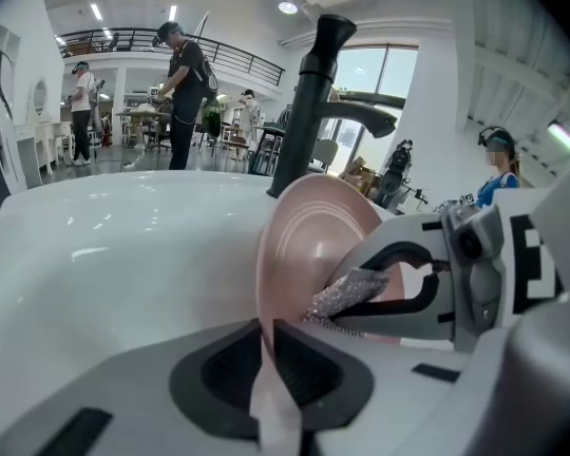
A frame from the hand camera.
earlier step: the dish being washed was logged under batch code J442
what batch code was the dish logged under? J442
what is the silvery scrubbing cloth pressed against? the inside of a pink dish
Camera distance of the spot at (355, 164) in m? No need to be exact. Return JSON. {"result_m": 3.2}
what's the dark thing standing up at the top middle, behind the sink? a black faucet
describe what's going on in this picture a gripper is holding a pink dish over a white basin while another gripper presses a silvery scrubber against it. behind the black faucet there's a big bright room with several people, tables and a railed upper level.
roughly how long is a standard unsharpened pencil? it's about 19 cm long.
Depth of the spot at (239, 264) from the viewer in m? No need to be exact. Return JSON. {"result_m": 0.1}
